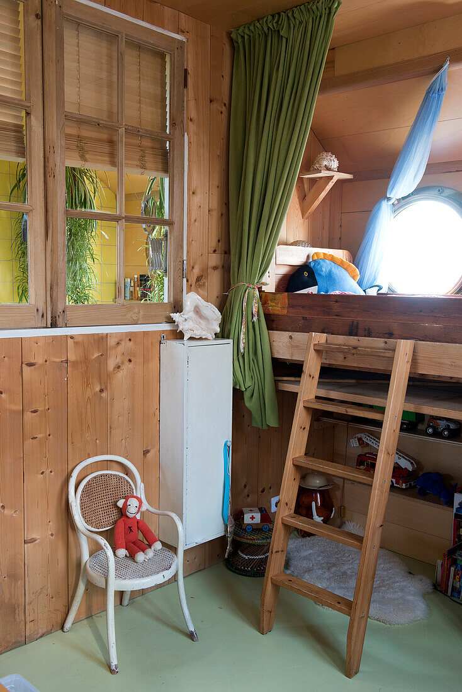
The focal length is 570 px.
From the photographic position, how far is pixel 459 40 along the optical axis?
2.67m

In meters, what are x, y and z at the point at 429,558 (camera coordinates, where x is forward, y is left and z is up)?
(3.06, -1.06, -1.14)

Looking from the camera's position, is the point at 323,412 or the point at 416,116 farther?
the point at 323,412

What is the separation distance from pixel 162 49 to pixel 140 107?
0.96ft

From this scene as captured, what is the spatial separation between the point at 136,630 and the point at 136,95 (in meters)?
2.29

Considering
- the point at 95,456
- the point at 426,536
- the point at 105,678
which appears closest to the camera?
the point at 105,678

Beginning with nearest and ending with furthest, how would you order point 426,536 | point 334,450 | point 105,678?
point 105,678, point 426,536, point 334,450

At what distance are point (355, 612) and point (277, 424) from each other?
97 centimetres

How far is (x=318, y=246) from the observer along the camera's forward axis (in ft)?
12.2

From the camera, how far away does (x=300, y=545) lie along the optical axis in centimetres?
318

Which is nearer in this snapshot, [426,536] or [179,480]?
[179,480]

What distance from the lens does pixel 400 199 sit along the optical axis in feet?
11.6

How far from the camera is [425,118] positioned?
111 inches

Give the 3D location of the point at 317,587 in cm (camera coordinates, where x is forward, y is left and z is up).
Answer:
(226, -34, -95)

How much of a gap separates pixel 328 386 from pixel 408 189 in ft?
4.25

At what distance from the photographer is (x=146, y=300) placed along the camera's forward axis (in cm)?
263

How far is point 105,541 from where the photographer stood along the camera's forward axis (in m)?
2.10

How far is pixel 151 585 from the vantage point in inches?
84.4

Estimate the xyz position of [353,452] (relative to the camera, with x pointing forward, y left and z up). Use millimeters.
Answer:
(3611, -774, -675)

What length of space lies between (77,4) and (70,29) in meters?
0.09

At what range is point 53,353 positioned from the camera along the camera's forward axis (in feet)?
7.45

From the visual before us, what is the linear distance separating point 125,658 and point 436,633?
1.29 meters

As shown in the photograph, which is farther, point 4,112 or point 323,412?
point 323,412
